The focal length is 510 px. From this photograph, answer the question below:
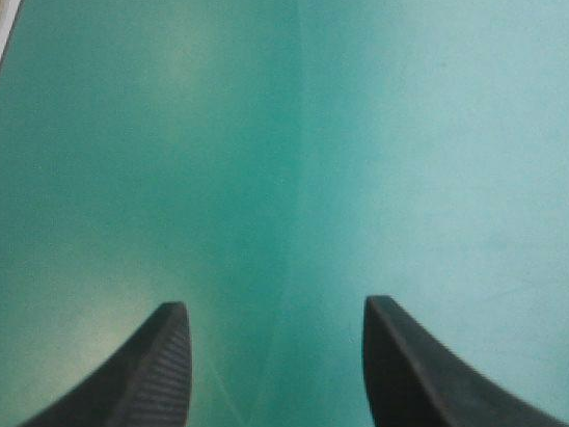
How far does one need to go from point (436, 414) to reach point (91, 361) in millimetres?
242

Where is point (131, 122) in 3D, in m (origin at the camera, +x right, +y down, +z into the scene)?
(-0.091, -0.054, 0.302)

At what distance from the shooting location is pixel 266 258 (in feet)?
0.918

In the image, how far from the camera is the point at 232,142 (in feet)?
0.968

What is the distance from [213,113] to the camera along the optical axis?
0.984 feet

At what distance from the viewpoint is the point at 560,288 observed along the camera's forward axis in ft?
0.876

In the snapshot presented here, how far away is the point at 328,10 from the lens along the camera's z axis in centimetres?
30.9

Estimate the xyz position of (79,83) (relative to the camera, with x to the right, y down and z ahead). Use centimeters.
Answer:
(-12.5, -7.9, 31.0)

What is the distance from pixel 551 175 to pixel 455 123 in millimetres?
56

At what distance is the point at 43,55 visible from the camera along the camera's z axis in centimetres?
31.6

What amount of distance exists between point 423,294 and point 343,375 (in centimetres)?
5.9

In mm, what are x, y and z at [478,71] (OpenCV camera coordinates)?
(109, -81, 294)

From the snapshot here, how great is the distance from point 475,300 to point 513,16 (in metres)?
0.165

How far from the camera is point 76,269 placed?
0.286 m

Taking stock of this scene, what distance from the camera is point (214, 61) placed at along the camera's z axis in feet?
1.008

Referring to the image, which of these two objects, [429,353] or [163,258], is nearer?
[429,353]

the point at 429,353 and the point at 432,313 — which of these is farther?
the point at 432,313

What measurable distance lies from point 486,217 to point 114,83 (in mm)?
227

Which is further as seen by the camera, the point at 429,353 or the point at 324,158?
the point at 324,158

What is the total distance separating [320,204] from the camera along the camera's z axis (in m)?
0.284

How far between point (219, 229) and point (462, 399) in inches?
8.59
